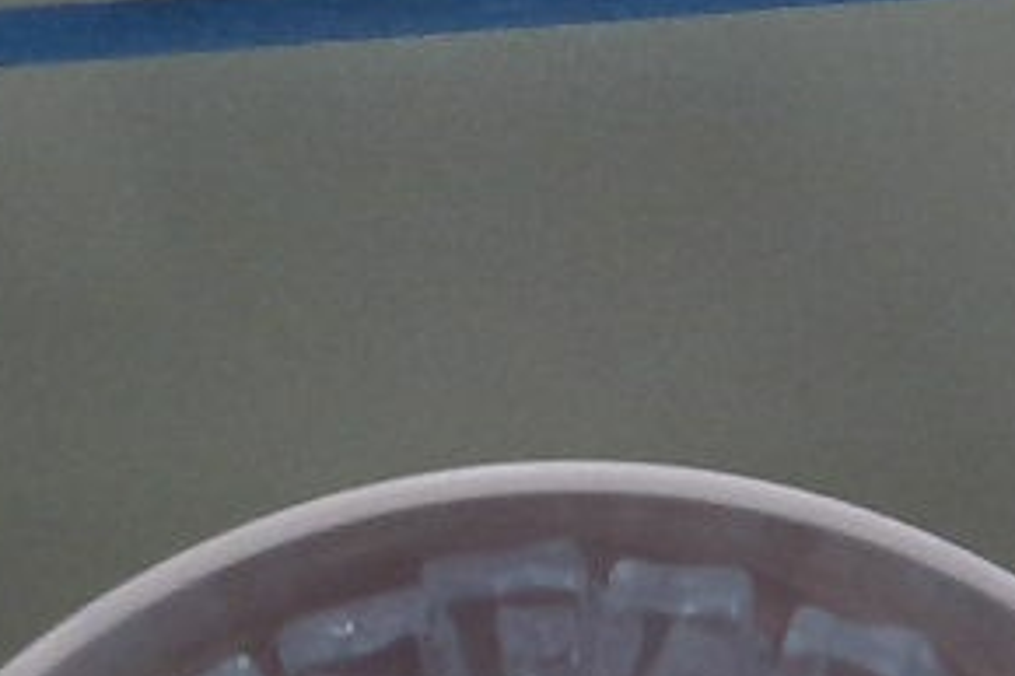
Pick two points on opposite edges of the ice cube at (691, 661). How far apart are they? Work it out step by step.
True size ≈ 2.4 cm
Endpoints: (592, 655), (766, 666)
Size in pixels = √((766 - 592)² + (666 - 655)²) = 174 px
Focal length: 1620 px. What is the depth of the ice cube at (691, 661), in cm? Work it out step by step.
Depth = focal length × true size / size in pixels = 1620 × 2.4 / 174 = 22.3 cm
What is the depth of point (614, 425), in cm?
27.9
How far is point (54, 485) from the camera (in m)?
0.28
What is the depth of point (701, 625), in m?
0.22
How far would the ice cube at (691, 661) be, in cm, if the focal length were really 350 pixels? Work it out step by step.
Depth = focal length × true size / size in pixels = 350 × 2.4 / 174 = 4.8 cm
